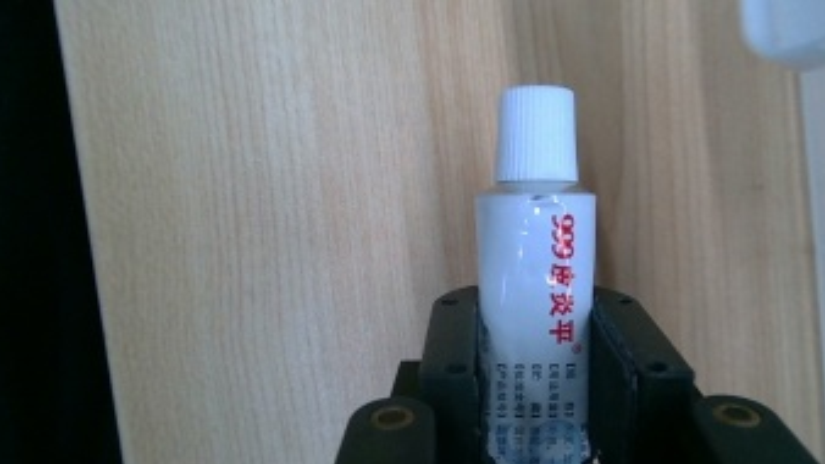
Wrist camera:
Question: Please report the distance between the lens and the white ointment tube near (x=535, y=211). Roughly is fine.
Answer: approx. 0.09 meters

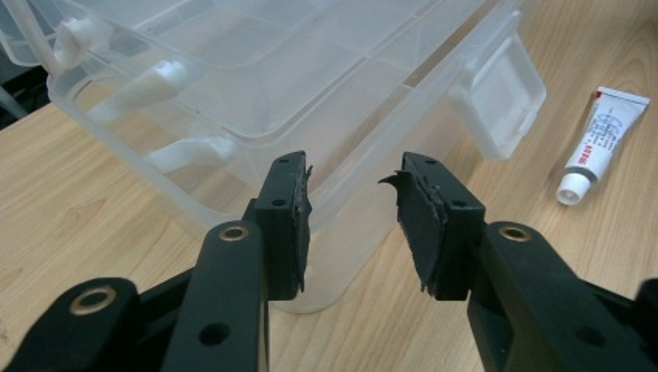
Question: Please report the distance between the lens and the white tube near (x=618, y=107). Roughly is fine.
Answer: approx. 0.25 meters

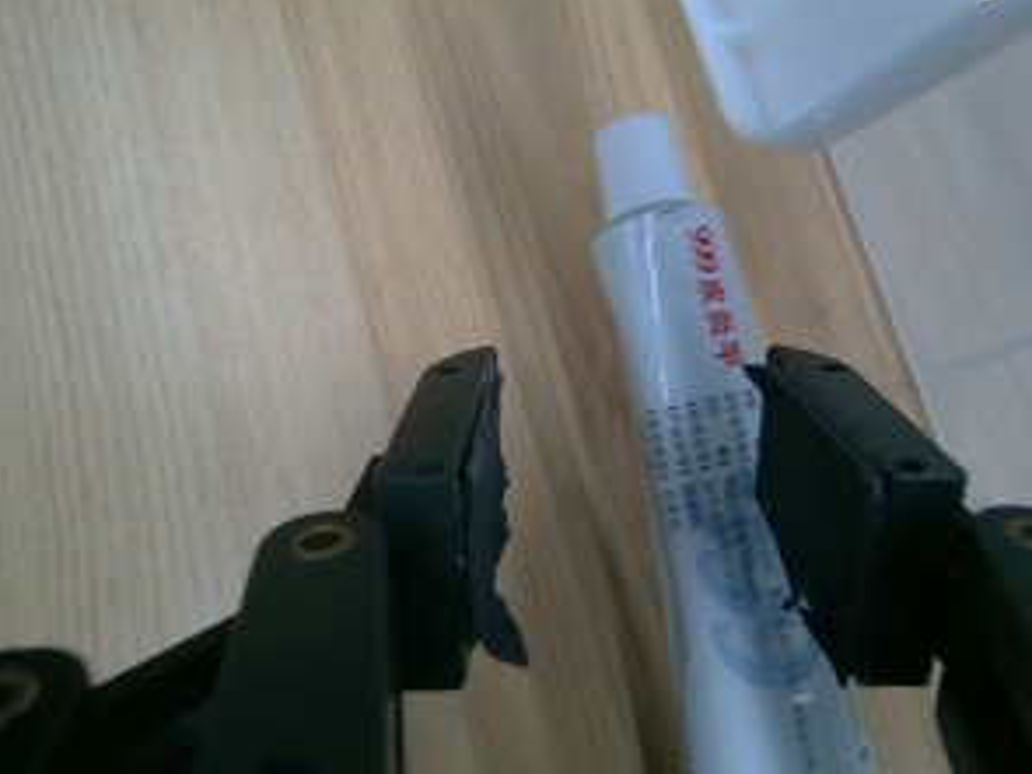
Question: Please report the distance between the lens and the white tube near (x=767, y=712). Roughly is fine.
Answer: approx. 0.10 meters

